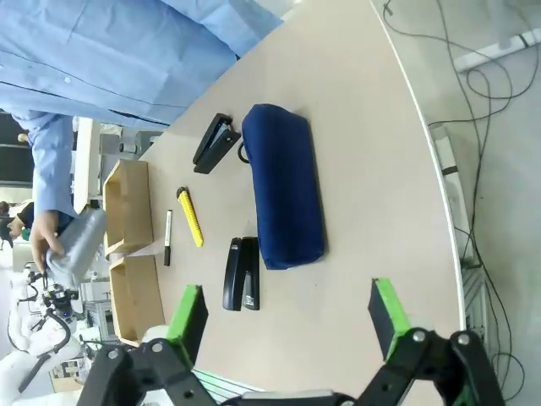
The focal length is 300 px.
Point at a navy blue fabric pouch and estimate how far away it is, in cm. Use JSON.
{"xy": [276, 135], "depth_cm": 36.8}
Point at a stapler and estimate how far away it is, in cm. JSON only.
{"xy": [221, 137], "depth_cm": 51.5}
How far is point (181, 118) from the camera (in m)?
0.69
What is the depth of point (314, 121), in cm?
40.2
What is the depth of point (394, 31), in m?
0.97
